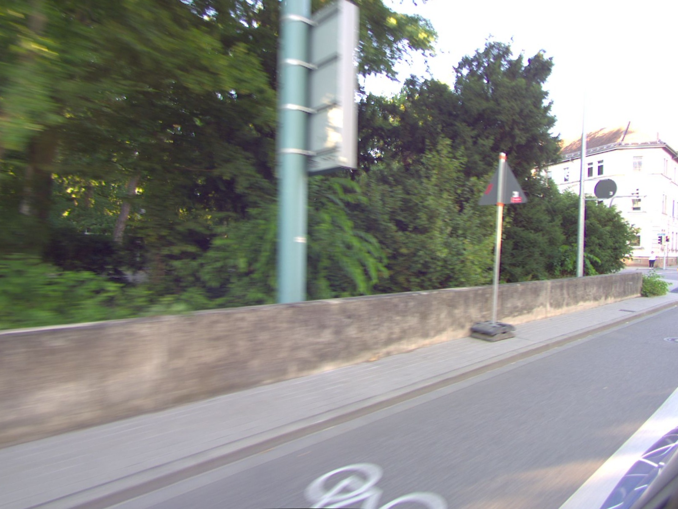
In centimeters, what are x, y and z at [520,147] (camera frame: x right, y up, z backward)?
(506, 288, -1205)

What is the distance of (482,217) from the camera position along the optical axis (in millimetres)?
9548

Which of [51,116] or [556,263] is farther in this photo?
[556,263]

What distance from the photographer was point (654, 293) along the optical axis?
15.2m

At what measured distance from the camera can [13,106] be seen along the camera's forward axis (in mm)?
3488

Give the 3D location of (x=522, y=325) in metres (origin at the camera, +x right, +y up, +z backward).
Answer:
(3.44, -1.29, -8.16)

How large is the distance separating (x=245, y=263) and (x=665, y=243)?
173 ft

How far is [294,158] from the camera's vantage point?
16.8 feet

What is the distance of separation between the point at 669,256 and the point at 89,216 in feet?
186

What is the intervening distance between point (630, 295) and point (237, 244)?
13.2 m

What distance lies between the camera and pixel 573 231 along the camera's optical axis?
15.2 m

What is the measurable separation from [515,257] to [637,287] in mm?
5671

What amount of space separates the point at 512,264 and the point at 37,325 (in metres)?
11.0

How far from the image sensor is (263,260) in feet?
21.3

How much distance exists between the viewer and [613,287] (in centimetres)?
1271

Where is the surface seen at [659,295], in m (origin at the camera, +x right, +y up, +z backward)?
(10.84, -1.34, -14.98)

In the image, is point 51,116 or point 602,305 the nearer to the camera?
point 51,116

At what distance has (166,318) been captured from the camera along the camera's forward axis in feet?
19.8

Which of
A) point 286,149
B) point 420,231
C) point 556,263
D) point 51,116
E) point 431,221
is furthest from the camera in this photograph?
point 556,263

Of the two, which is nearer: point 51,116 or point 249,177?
point 51,116

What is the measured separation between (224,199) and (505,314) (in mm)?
7211

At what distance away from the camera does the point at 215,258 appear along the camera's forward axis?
6.79 metres

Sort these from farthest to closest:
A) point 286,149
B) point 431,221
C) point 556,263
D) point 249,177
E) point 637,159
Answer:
point 637,159, point 556,263, point 431,221, point 249,177, point 286,149
